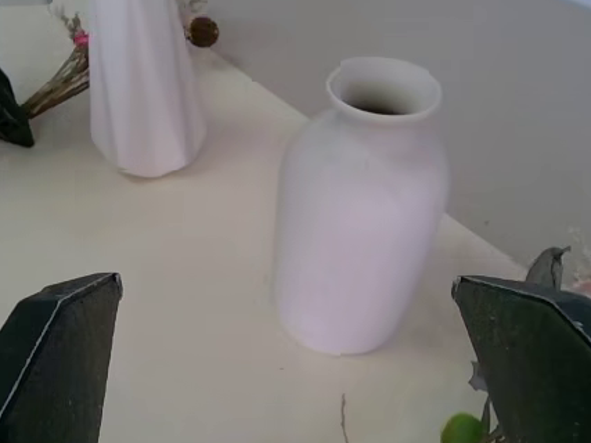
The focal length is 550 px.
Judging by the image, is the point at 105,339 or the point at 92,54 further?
the point at 92,54

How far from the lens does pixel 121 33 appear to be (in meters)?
0.312

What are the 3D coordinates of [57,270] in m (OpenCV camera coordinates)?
(-0.143, 0.030, 0.318)

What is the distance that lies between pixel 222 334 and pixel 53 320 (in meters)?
0.235

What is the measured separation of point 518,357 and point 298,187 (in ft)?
0.539

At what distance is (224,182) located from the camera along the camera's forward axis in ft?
1.284

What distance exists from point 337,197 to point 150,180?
7.68 inches

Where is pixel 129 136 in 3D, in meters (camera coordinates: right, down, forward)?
(-0.110, -0.056, 0.355)

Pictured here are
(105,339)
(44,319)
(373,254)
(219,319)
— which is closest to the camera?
(44,319)

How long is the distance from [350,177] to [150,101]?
0.569 ft

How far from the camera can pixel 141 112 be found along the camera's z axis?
34.6 centimetres

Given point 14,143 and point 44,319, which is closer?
point 44,319

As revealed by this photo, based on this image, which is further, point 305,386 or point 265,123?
point 265,123

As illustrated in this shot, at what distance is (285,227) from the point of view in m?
0.263

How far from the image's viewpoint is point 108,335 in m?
0.096

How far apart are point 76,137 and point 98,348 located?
357mm

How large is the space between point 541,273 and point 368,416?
0.353 ft

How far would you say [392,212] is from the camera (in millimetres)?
228

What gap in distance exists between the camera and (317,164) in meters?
0.233

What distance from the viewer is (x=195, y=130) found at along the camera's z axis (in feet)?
1.247

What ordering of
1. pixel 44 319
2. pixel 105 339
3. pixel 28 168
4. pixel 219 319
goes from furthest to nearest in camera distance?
pixel 28 168, pixel 219 319, pixel 105 339, pixel 44 319

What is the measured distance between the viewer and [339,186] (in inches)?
8.99

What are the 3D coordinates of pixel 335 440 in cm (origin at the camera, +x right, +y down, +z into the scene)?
(1.9, 10.7, 26.6)
